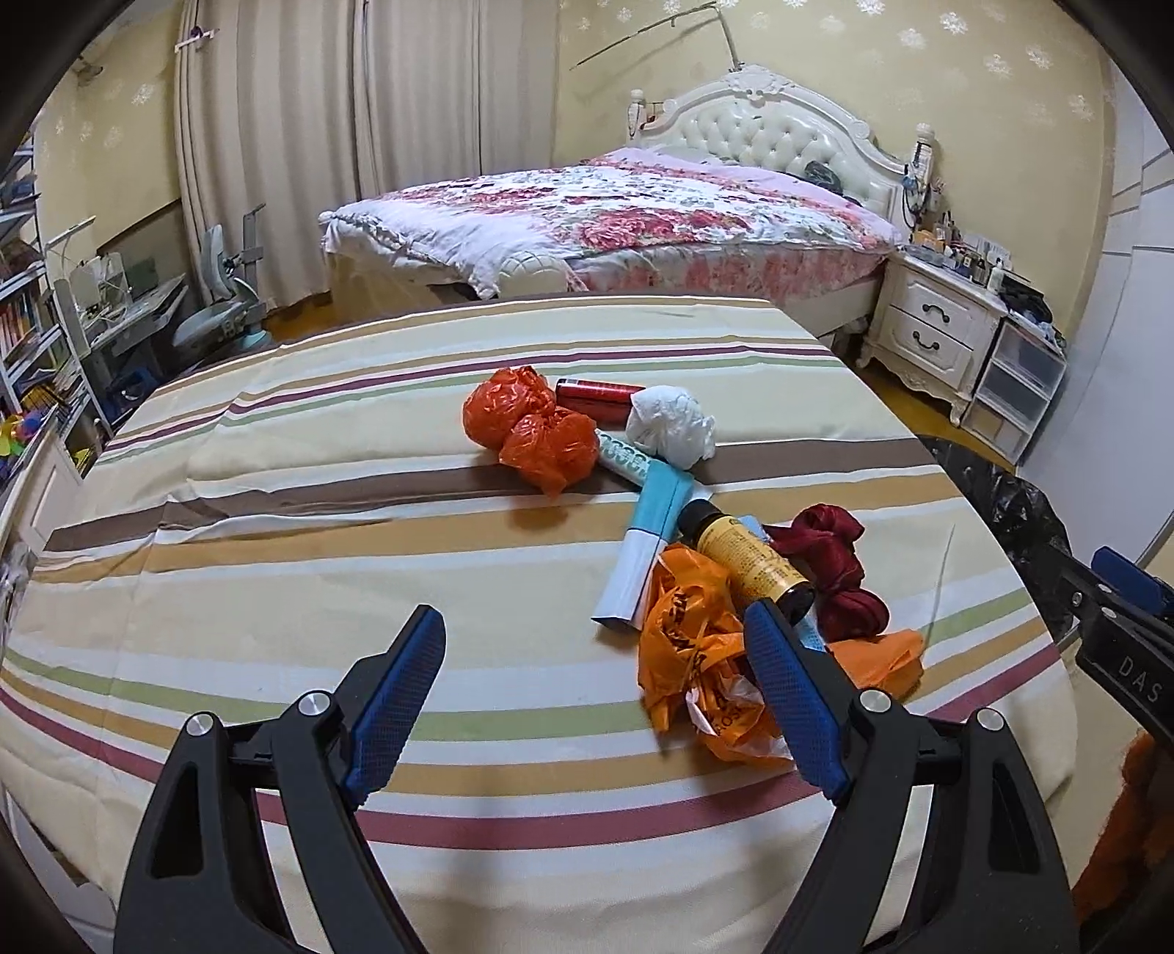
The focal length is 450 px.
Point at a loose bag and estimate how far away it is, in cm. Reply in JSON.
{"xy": [694, 665], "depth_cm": 12.9}
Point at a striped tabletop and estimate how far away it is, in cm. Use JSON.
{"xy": [294, 456], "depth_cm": 25.1}
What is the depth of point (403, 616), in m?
0.175
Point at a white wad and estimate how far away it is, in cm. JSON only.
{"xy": [672, 426], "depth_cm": 22.1}
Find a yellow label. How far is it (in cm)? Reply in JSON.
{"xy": [749, 562], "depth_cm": 16.3}
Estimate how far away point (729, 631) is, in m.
0.147
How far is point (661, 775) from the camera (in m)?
0.132
